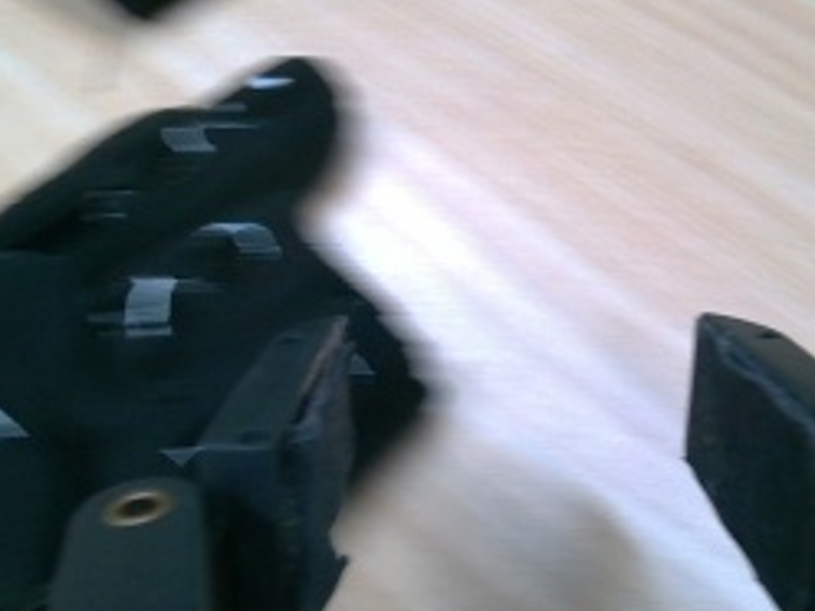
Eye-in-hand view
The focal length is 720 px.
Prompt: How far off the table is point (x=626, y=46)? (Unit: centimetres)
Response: 0.0 cm

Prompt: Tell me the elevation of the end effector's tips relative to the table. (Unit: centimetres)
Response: 2.6 cm

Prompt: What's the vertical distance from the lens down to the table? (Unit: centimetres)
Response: 12.7 cm

